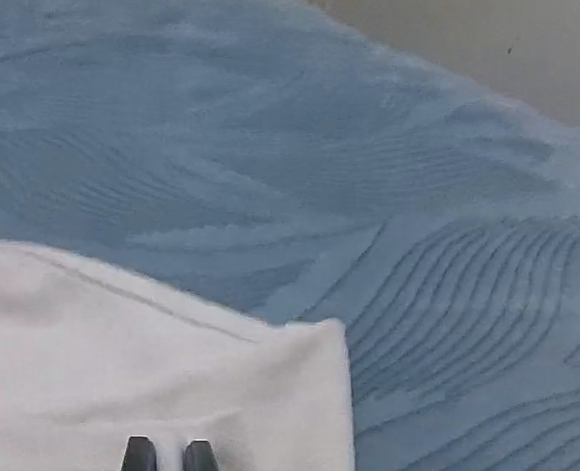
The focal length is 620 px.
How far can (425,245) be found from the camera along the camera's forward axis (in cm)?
25.7

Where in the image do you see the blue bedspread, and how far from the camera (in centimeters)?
[342, 165], 31.8 centimeters

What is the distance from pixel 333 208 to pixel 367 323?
8.0cm

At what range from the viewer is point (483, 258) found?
250 millimetres

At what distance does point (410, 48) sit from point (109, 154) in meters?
1.776

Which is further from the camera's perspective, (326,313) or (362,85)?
(362,85)

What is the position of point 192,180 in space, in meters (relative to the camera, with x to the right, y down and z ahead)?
(-0.044, -0.026, 0.291)

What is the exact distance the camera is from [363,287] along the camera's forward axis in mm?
229

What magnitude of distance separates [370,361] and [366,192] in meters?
0.116

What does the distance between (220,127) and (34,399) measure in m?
0.229

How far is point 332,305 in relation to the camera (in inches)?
8.57

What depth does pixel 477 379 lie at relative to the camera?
189 mm

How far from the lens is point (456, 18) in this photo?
5.592ft

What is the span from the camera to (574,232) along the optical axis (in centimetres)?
27.5

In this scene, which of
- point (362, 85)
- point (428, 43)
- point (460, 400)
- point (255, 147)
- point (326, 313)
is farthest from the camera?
point (428, 43)

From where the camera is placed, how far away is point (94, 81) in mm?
417

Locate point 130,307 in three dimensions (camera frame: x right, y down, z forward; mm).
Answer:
(-51, 23, 200)

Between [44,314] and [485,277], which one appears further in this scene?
[485,277]
